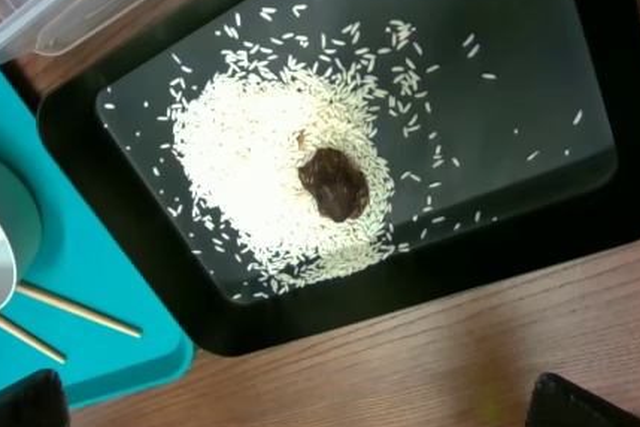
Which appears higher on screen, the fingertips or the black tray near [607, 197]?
the black tray near [607, 197]
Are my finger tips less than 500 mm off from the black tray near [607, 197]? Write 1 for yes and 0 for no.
1
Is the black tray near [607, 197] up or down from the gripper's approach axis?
down
